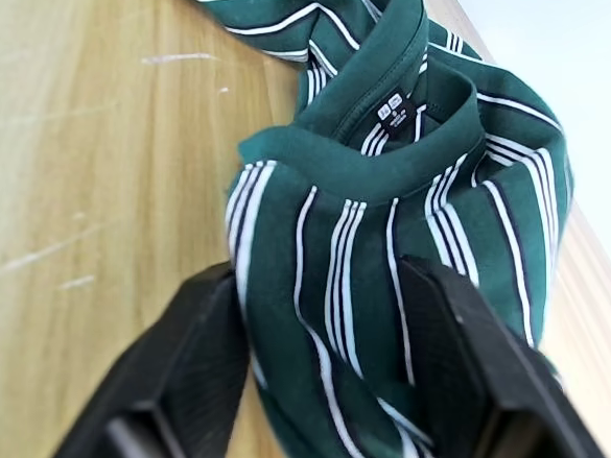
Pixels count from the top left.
Give the depth of the collar at pixel (378,170) relative to the camera. Report lengths in millimetres. No need to be exact. Answer: 124 mm.
what depth is pixel (178,167) at
Report lengths in millimetres. No need to be exact. Answer: 114 mm.
What distance separates pixel (3,21) from the camera in millimetres? No need to be exact. Answer: 105 mm.
Compute the depth of pixel (427,161) in camera coordinates. Report lengths in millimetres. No need to be exact. Answer: 129 mm.
